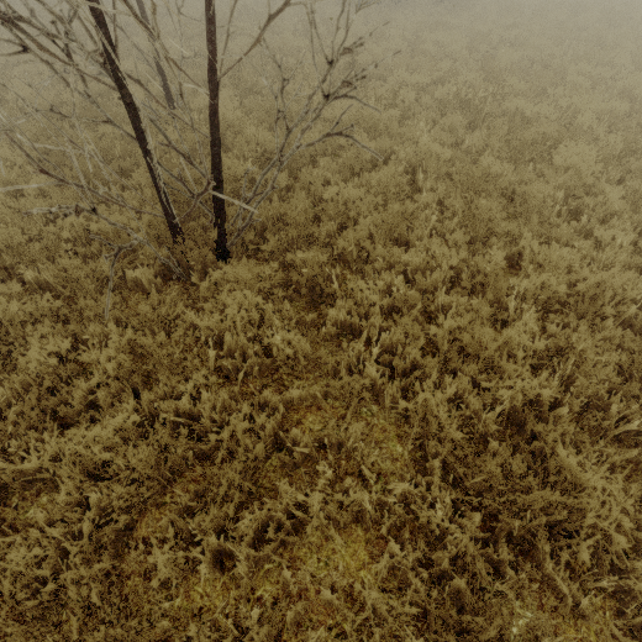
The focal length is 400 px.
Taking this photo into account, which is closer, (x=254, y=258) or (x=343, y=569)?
(x=343, y=569)

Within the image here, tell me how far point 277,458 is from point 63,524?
150cm

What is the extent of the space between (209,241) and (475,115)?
616cm

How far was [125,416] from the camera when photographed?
3.27 m

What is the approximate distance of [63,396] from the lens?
12.1ft

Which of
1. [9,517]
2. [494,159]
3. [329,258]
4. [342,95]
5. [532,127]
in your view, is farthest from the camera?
[532,127]

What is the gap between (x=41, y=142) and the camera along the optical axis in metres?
6.76

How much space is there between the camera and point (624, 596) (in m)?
2.52

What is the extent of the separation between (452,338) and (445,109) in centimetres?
660

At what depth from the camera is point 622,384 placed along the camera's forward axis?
370 cm

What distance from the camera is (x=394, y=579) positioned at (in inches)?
112

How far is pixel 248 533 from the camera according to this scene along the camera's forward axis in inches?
113

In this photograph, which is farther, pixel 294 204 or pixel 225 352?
pixel 294 204

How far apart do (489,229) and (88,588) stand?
17.6ft

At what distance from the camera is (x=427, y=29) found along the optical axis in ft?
40.4

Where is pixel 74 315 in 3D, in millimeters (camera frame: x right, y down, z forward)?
(-2559, -73, 4195)

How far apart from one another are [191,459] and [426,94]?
8.90 metres

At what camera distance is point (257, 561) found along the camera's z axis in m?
2.85

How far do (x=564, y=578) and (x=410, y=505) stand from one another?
1.05m

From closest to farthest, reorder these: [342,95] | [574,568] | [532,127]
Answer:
[574,568]
[342,95]
[532,127]

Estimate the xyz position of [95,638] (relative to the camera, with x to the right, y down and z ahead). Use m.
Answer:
(-1.23, 1.73, 2.33)

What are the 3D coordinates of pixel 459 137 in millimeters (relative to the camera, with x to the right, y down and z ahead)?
(2637, -3488, 7192)
